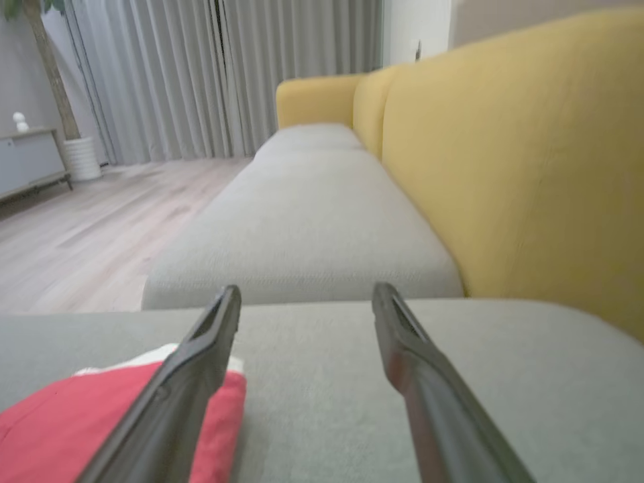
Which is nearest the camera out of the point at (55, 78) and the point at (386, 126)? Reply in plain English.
Comparing the point at (55, 78) with the point at (386, 126), the nearer to the camera is the point at (386, 126).
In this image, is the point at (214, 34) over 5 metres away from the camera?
nope
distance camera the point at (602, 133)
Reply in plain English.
Seen from the camera, the point at (602, 133) lies at a depth of 0.4 metres.
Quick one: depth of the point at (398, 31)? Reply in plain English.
Along the camera's viewing axis, the point at (398, 31) is 2.4 metres out.
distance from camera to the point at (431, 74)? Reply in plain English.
The point at (431, 74) is at a depth of 0.9 metres.
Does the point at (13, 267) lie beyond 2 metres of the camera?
nope
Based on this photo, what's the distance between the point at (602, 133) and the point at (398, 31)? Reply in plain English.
The direct distance between the point at (602, 133) and the point at (398, 31) works out to 2.4 metres.
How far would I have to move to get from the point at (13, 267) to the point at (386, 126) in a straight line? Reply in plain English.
Going straight from the point at (13, 267) to the point at (386, 126) covers 1.7 metres.
